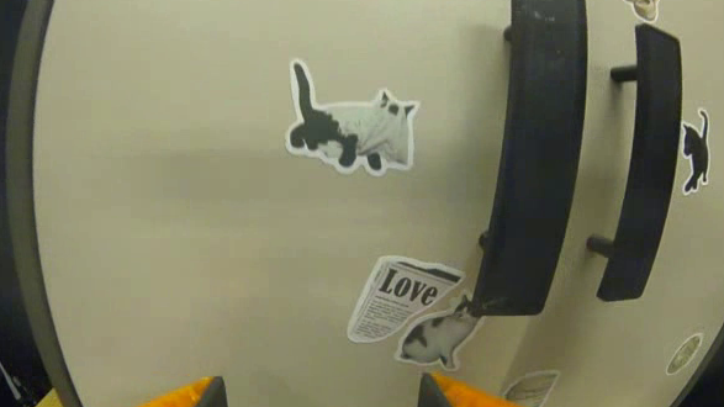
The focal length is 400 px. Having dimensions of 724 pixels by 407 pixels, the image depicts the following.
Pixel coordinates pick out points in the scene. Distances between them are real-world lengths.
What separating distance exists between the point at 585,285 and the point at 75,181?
269 mm

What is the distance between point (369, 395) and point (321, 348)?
0.152 feet

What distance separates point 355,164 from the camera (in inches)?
6.34

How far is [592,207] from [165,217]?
0.208m

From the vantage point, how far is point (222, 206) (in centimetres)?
15.8

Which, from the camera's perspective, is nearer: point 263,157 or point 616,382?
point 263,157

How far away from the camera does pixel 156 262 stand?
160 millimetres

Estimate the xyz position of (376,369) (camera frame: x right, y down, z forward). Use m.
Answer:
(0.009, 0.097, 0.187)

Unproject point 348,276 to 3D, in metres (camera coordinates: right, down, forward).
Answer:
(-0.006, 0.037, 0.172)

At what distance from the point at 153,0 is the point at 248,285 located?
5.98 inches

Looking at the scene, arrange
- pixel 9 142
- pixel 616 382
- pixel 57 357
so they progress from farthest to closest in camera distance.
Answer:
pixel 616 382 > pixel 57 357 > pixel 9 142

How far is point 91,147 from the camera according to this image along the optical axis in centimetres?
14.4

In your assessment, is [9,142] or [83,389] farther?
[83,389]

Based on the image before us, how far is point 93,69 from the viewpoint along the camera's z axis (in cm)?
13.6

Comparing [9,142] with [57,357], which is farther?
[57,357]

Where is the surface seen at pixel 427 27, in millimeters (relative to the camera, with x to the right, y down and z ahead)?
(29, -85, 152)

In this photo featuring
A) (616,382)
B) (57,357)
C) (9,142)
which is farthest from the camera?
(616,382)

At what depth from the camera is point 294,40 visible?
0.146m

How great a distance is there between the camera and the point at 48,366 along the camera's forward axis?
0.535 feet

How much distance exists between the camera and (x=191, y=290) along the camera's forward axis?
16.5 cm

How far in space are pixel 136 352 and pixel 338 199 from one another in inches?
5.56

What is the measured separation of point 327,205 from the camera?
6.44 inches

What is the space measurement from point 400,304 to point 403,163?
0.074 m
